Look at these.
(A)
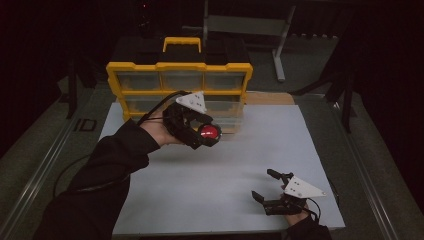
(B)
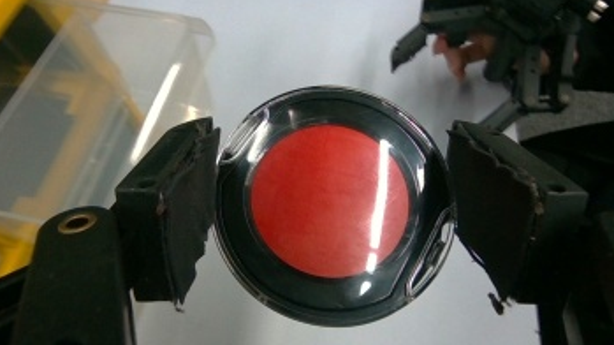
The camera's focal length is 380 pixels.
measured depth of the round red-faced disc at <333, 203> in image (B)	8.4 cm.
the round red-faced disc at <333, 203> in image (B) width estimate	3.4 cm.
